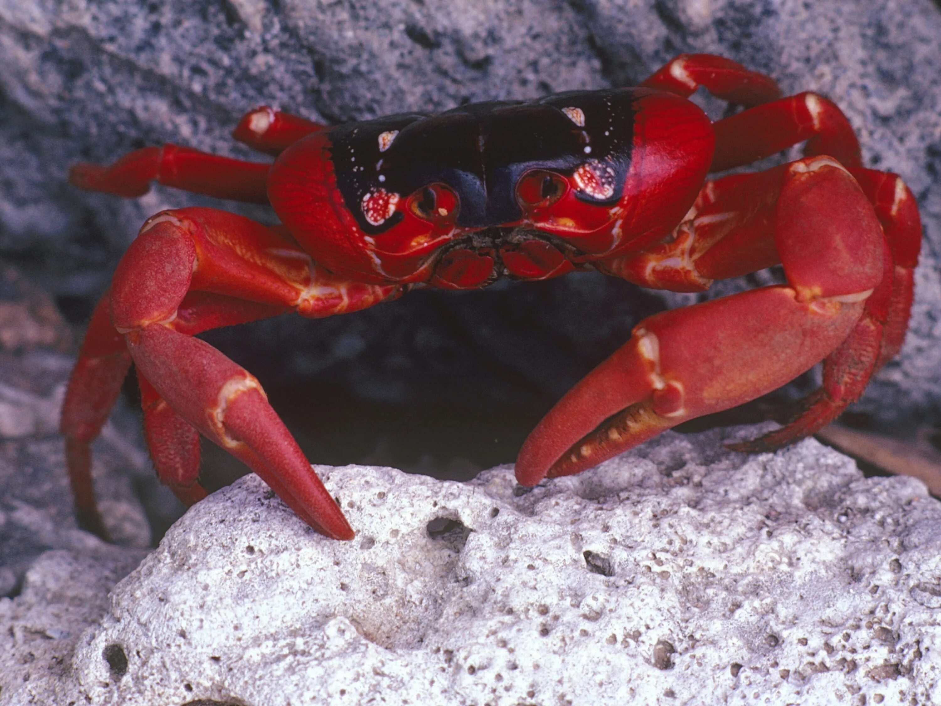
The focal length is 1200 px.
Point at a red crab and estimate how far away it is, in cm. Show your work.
Position in the image: (517, 232)
Edges: (95, 312), (912, 219)
Size in the image = sqrt((912 - 95)^2 + (312 - 219)^2) = 822 px
Real size: about 18.5 cm
Distance from the camera = focal length * real size / size in the image = 1200 * 18.5 / 822 = 27.0 cm
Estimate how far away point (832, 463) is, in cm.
27.0
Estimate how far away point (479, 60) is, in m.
0.323
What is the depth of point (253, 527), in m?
0.245
